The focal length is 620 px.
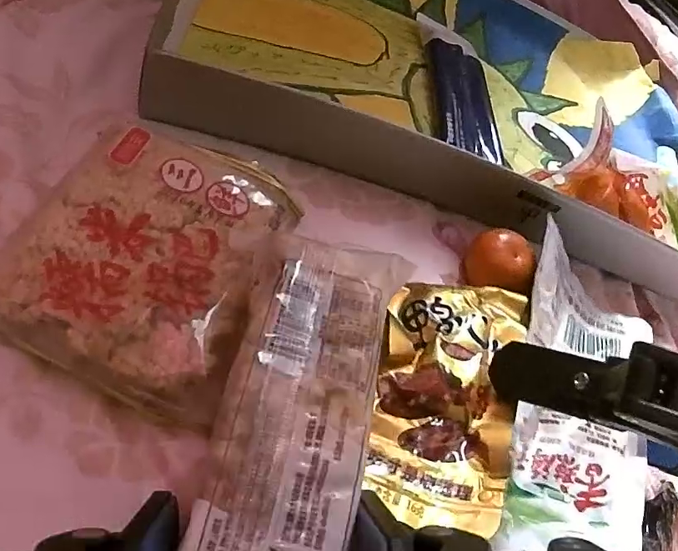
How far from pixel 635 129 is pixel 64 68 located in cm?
40.3

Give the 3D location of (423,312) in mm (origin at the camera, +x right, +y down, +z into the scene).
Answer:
(30, 13, 220)

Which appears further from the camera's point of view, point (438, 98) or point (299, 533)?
point (438, 98)

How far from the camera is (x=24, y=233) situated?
17.1 cm

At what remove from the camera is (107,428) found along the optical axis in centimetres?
16.4

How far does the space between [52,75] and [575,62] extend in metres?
0.41

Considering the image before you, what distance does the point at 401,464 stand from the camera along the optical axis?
17.6cm

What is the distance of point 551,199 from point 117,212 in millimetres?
195

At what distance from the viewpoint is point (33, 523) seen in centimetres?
13.8

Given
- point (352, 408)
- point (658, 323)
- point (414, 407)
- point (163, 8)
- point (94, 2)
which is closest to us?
point (352, 408)

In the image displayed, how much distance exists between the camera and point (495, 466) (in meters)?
0.19

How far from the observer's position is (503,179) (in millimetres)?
275

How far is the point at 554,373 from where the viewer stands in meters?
0.18

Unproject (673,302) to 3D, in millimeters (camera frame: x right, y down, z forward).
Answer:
(205, 10, 339)

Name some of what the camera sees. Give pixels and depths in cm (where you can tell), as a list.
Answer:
- small orange [500,256]: 26.4 cm
- long clear biscuit packet [291,437]
- rice-cracker pack [134,280]: 17.8 cm
- dark blue bar [464,98]: 34.6 cm
- gold pouch [443,394]: 19.5 cm

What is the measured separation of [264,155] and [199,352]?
11.7 centimetres

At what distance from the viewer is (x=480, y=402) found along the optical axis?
19.6 cm

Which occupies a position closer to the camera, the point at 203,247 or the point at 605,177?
the point at 203,247
